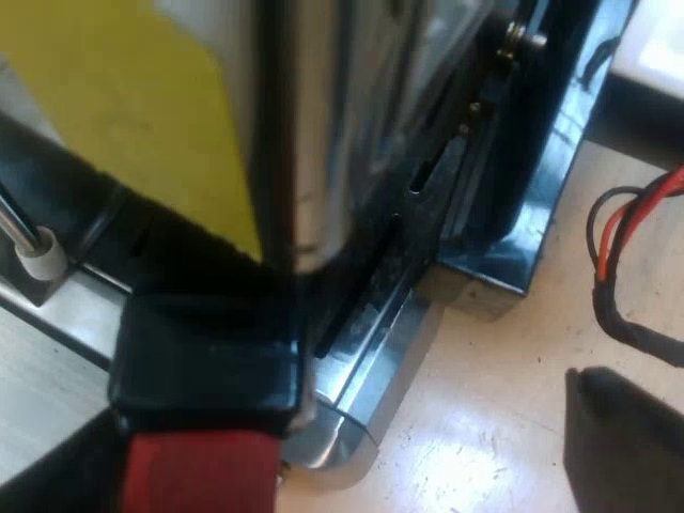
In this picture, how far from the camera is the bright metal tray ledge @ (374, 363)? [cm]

23.9cm

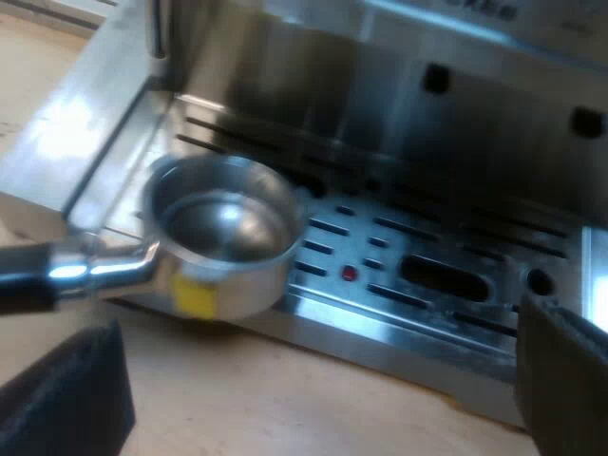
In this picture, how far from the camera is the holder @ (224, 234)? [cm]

30.4cm

